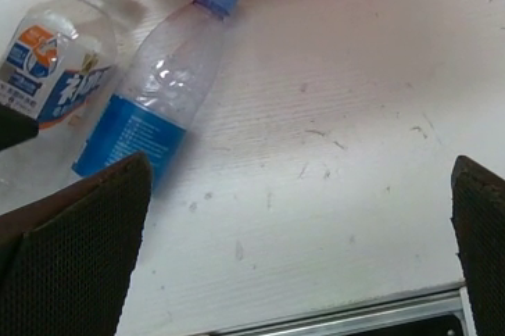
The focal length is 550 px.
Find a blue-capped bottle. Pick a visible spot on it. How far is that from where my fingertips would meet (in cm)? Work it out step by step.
Where the fingertips would meet: pixel (299, 168), depth: about 14.9 cm
Blue-capped bottle: pixel (157, 100), depth: about 40.8 cm
Ahead = object depth - fingertip depth = 40.8 - 14.9 = 25.9 cm
Right of the fingertips: about -11.8 cm
Down from the fingertips: about -2.2 cm
Total distance = sqrt(ahead^2 + right^2 + down^2) = sqrt(25.9^2 + (-11.8)^2 + (-2.2)^2) = 28.5 cm
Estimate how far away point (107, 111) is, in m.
0.403
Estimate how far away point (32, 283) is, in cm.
9.0
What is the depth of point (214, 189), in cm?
45.1
